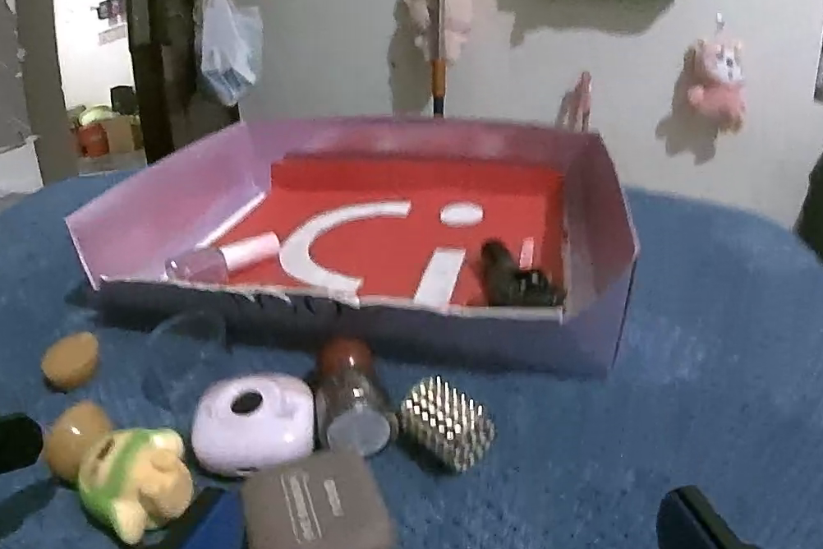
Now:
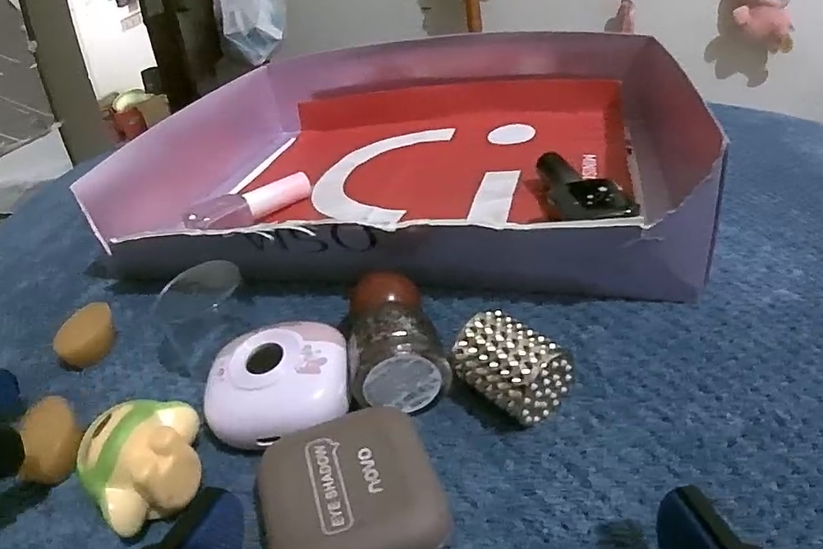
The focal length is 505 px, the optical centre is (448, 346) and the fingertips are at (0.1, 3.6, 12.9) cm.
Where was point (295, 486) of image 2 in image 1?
[273, 506]
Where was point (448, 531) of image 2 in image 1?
[392, 548]
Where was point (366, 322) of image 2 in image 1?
[331, 381]
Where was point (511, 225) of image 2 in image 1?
[453, 308]
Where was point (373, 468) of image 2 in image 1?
[336, 496]
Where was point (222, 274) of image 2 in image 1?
[209, 326]
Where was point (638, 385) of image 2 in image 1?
[548, 444]
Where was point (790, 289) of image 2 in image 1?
[691, 370]
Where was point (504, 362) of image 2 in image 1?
[441, 421]
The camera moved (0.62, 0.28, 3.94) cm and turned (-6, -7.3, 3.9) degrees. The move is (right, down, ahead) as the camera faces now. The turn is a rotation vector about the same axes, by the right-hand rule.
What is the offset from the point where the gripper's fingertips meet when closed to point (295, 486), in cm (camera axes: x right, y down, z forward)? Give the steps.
In image 1: (273, 506)
Lens distortion: too large to triangulate
Depth by eye ≈ 12.4 cm
Right of the camera ≈ -4.0 cm
Down from the camera ≈ 3.7 cm
Offset = (right, down, depth) − fingertips = (-4.0, 3.7, 12.4) − (0.1, 3.6, 12.9) = (-4.1, 0.1, -0.5) cm
Is that point where the fingertips would close? maybe
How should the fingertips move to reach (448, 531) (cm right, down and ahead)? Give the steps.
In image 1: (392, 548)
Lens distortion: too large to triangulate
Depth by eye ≈ 11.8 cm
Right of the camera ≈ 0.0 cm
Down from the camera ≈ 4.5 cm
Offset = (right, down, depth) − fingertips = (0.0, 4.5, 11.8) − (0.1, 3.6, 12.9) = (-0.1, 0.9, -1.1) cm
Is that point where the fingertips would close? yes
